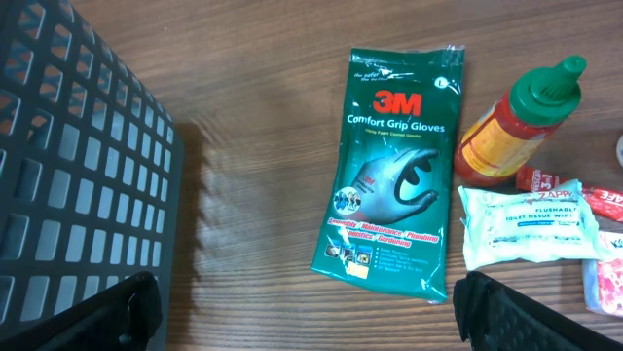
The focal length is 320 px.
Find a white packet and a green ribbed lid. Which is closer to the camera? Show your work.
White packet: at (537, 227), depth ≈ 29.6 cm
Green ribbed lid: at (546, 94), depth ≈ 21.1 cm
Depths: 21.1 < 29.6
Answer: green ribbed lid
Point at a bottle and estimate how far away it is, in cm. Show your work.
Pixel: (500, 141)
Edges: (501, 98), (545, 139)
Apparent size = √((545 - 501)² + (139 - 98)²) = 60 px
Actual size ≈ 4.5 cm
Distance from the camera = focal length × actual size / apparent size = 320 × 4.5 / 60 = 24.0 cm
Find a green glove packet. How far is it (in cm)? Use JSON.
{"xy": [384, 229], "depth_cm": 33.7}
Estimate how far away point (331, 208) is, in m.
0.354
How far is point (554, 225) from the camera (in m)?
0.292
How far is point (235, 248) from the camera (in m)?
0.381
